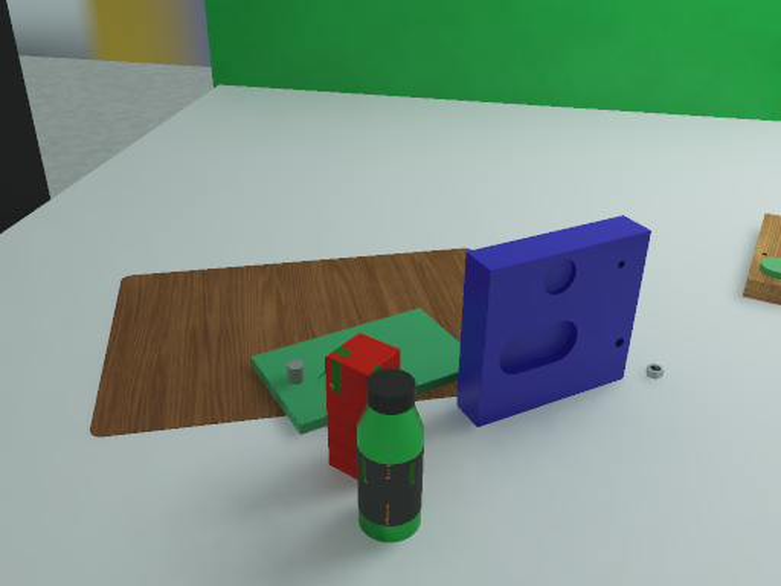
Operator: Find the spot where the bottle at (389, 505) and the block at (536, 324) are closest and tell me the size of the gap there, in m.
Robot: 0.097
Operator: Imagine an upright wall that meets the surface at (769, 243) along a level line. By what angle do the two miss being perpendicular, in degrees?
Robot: 0
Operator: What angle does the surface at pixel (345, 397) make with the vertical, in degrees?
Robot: 0
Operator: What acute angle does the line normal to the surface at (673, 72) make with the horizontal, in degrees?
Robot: 0
